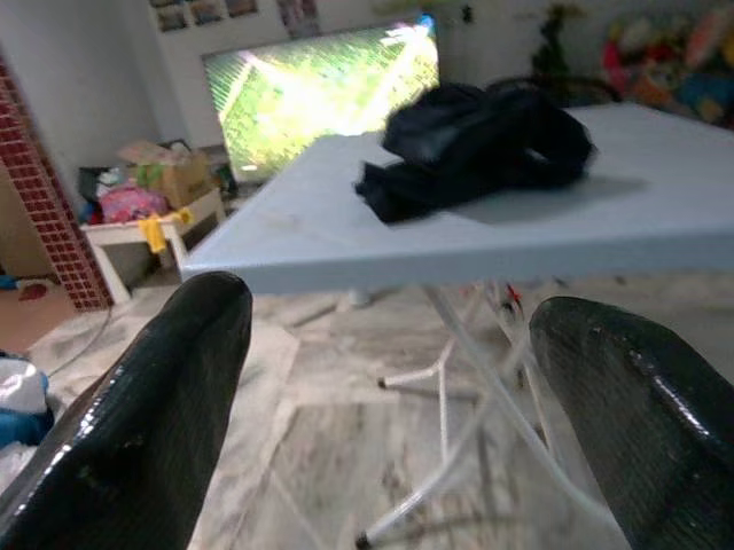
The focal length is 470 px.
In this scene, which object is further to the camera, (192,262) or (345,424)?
(345,424)

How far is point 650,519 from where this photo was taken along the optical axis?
0.06 metres

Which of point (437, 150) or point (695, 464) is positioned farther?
point (437, 150)

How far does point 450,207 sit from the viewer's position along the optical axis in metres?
0.58

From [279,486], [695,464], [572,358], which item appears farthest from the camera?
[279,486]

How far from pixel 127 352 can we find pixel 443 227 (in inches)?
18.82

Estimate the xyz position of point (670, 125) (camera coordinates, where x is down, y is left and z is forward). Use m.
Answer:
(-0.266, -0.549, 0.845)

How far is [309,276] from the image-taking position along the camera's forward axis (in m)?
0.50

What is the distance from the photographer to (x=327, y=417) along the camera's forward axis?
1310 mm

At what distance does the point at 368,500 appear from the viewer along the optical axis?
3.449ft

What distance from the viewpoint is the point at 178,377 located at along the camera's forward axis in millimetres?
63

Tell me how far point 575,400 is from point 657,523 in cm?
2.4

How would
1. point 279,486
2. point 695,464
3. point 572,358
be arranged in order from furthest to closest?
point 279,486 > point 572,358 > point 695,464

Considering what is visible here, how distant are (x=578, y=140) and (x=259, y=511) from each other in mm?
1015

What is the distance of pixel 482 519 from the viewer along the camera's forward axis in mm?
969

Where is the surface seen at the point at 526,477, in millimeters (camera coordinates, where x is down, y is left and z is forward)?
(461, -356, 1043)

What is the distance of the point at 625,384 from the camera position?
0.07 meters

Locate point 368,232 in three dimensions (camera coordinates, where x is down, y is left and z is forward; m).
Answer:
(-0.047, 0.000, 0.549)

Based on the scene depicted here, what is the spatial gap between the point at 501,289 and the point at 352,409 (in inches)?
23.60

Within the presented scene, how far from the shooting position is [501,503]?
99.5 centimetres

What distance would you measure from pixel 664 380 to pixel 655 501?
1.6 cm

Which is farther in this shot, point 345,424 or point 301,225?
point 345,424
